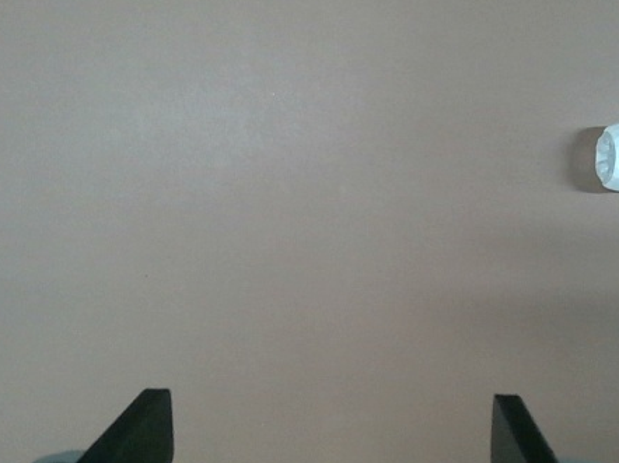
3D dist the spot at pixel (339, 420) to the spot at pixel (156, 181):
14.6 in
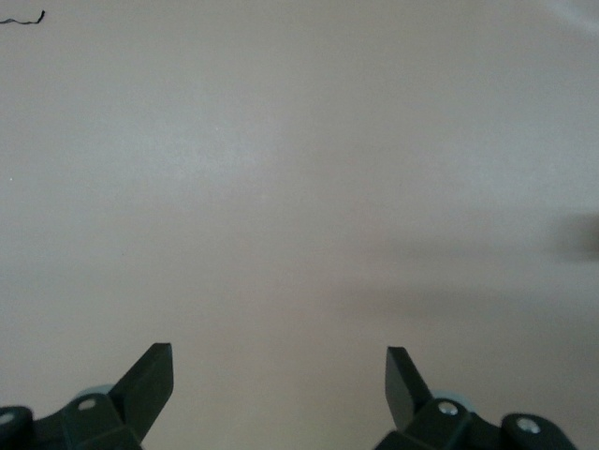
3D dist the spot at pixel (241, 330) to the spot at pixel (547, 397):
21.8 in
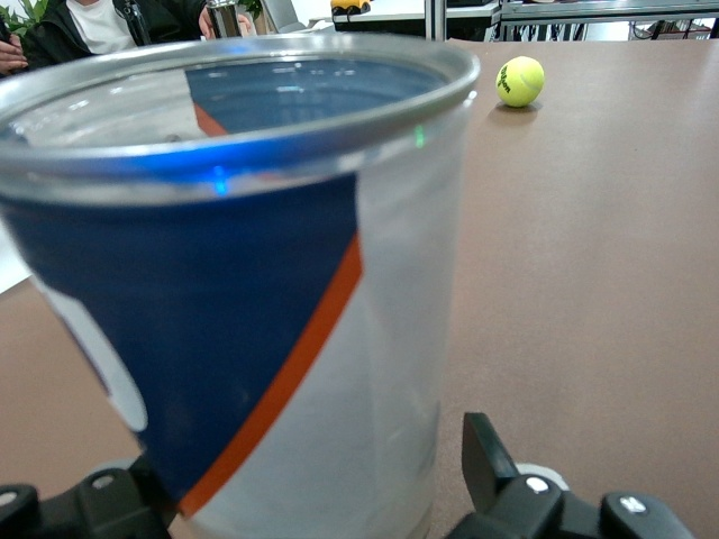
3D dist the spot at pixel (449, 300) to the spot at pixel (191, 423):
9.7 in
